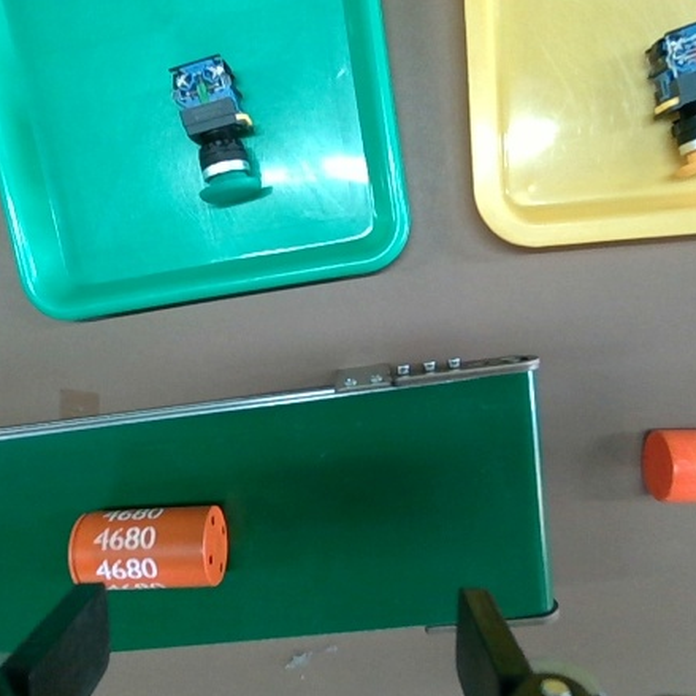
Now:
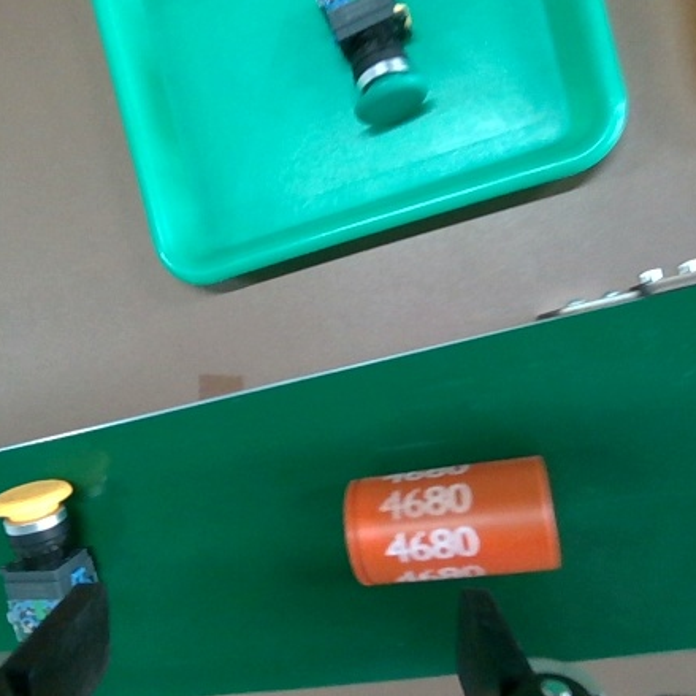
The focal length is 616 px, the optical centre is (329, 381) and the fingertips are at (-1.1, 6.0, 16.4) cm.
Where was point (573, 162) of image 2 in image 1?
[369, 263]
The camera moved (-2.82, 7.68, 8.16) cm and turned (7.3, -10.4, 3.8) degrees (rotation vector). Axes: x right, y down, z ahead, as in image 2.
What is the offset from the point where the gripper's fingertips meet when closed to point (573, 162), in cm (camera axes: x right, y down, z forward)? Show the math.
Same point in image 1: (369, 263)
Lens distortion: small
Without the rotation = (369, 263) rotated by (-7.3, 10.4, -3.8) degrees = (477, 335)
Parallax in y = 335 - 162 = 173 px
Pixels from centre = 335 - 381 = -46 px
Depth = (focal length * move down - pixels from centre * move ahead) / parallax = (616 * 7.68 - (-46) * 8.16) / 173 = (4730.88 - (-375.36)) / 173 = 5106.24 / 173 = 29.5 cm
Right of the camera ~ 11.8 cm
Down from the camera ~ -10.6 cm
From the fingertips = (right, down, depth) - fingertips = (11.8, -10.6, 29.5) - (-1.1, 6.0, 16.4) = (12.9, -16.6, 13.1) cm
If I closed now, would that point be between the fingertips? no
